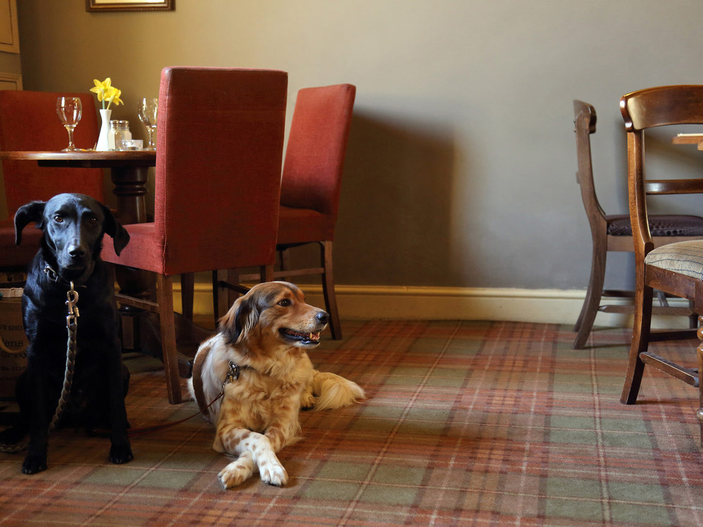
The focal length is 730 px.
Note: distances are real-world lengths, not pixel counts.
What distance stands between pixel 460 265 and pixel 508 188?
472mm

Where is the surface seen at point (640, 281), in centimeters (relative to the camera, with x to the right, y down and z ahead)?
(94, 6, 242)

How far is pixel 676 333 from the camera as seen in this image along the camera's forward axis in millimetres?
2441

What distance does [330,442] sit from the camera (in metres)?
2.20

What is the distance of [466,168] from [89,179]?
194 centimetres

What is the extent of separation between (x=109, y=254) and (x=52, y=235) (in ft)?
2.55

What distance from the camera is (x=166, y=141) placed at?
7.68 ft

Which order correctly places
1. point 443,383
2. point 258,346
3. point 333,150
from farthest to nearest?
point 333,150 → point 443,383 → point 258,346

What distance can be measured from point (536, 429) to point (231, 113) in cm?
141

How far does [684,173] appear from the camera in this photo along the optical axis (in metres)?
3.57

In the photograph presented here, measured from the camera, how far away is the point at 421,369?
118 inches

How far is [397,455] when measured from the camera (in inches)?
82.2

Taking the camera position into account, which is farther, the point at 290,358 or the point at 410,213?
the point at 410,213

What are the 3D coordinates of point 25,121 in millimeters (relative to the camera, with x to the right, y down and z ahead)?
(-1571, -684, 3508)

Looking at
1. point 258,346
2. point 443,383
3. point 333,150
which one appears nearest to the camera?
point 258,346

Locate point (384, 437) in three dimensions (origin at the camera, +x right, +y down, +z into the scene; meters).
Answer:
(0.10, 0.53, 2.23)

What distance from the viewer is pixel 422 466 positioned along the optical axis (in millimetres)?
2006

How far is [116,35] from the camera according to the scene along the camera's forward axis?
402 centimetres

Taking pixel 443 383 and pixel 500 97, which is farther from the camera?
pixel 500 97

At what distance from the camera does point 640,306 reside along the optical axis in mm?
2431

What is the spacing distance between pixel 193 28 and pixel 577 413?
2818 millimetres

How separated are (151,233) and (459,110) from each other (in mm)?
1908

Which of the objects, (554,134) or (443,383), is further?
(554,134)
